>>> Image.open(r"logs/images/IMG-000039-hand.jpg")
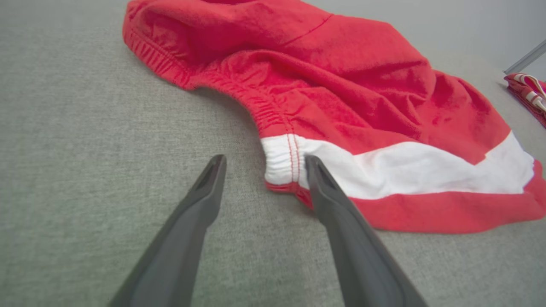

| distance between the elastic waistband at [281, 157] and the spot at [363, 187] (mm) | 50 |
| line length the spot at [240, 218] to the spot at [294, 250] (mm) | 31 |
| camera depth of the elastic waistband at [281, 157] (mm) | 102 |
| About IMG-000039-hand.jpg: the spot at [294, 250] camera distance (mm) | 105 |
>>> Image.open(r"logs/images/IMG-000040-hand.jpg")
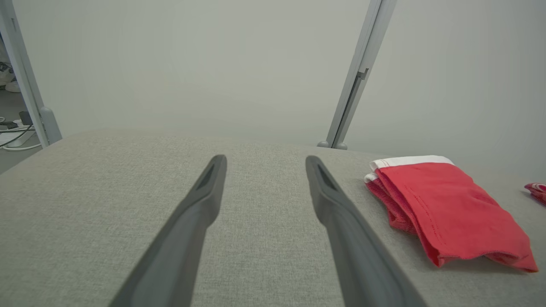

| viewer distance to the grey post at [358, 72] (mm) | 650 |
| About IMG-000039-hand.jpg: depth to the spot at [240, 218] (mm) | 107 |
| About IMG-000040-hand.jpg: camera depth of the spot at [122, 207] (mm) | 234 |
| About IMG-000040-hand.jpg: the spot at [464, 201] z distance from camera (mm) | 236 |
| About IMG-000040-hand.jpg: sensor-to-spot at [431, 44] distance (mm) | 591 |
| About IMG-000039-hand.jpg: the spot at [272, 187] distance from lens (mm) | 109 |
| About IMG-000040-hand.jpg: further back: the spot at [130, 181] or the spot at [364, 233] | spot at [130, 181] |
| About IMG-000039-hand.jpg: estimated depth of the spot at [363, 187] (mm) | 114 |
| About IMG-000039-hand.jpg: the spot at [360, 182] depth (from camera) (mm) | 113 |
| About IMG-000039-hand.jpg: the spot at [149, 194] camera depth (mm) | 103 |
